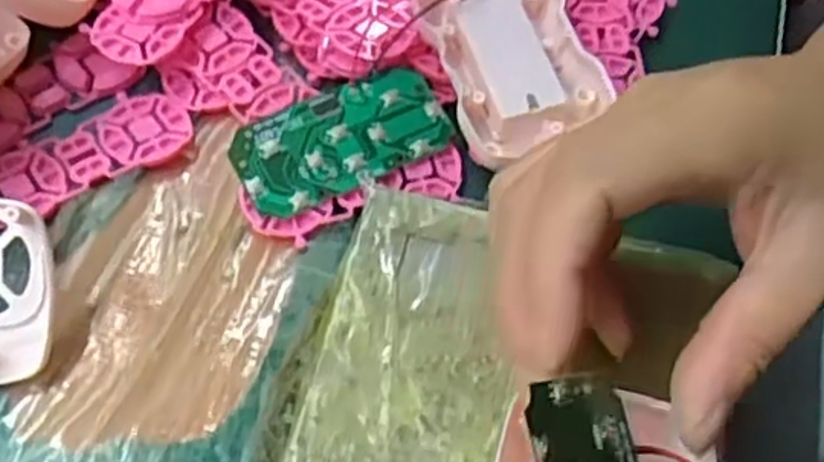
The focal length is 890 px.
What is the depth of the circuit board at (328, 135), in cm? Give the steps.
Endpoints: (241, 185), (437, 97)
Physical size ≈ 7.5 cm
Apparent size = √((437 − 241)² + (185 − 97)²) = 215 px
Depth = focal length × physical size ÷ apparent size = 890 × 7.5 ÷ 215 = 31.0 cm
